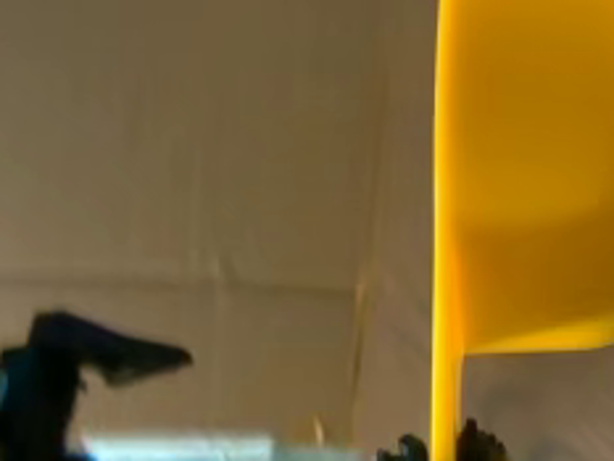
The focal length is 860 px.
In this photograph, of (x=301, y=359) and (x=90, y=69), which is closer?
(x=90, y=69)

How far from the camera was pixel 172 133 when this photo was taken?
1.052m

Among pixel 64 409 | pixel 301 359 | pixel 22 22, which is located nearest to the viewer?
pixel 64 409

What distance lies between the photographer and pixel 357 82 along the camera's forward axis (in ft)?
3.472

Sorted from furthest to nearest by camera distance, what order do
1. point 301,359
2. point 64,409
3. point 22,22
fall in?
point 301,359, point 22,22, point 64,409

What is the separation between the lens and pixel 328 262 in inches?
43.16

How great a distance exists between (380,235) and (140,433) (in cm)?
39.3

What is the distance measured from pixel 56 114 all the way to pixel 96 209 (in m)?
0.119

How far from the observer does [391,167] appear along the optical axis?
98.0cm

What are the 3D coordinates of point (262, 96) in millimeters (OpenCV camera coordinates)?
(-51, -164, 1053)

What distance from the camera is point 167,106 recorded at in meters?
1.047

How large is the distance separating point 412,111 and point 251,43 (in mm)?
255

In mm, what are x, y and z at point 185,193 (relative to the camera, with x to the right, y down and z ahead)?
(-142, -45, 1065)

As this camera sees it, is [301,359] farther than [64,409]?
Yes

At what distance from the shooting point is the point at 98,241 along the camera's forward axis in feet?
3.501

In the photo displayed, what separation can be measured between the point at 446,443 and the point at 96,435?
3.562ft

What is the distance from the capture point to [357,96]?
1061 mm

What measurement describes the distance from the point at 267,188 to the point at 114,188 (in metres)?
0.180

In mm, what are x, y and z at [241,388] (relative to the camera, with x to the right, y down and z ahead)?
(-79, 201, 1116)

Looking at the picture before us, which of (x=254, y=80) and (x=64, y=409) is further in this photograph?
(x=254, y=80)

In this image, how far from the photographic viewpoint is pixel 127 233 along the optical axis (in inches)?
42.05

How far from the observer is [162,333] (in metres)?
1.094

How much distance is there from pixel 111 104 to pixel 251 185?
0.188 m
